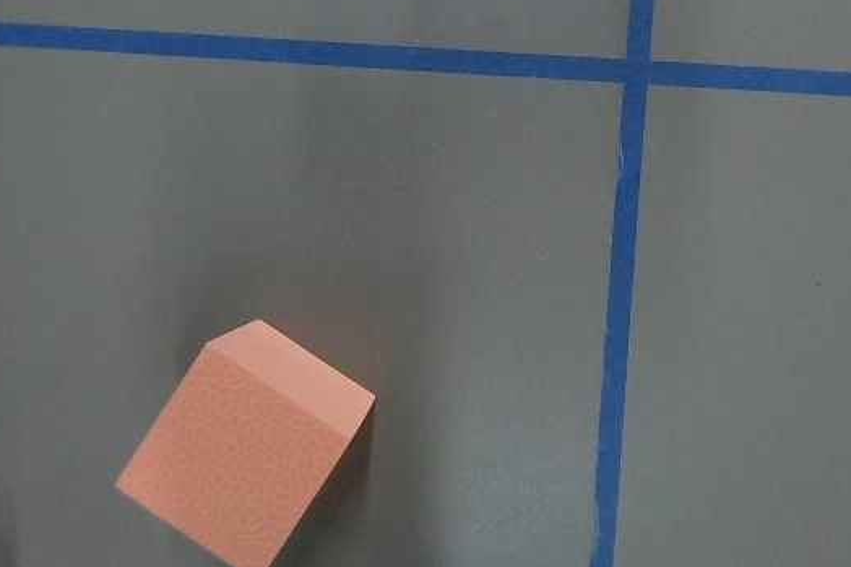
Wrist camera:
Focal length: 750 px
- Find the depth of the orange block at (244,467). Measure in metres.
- Approximately 0.251 m.
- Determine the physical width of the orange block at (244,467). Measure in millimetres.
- Approximately 59 mm.
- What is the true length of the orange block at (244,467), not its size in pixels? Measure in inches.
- Approximately 3.3 in.
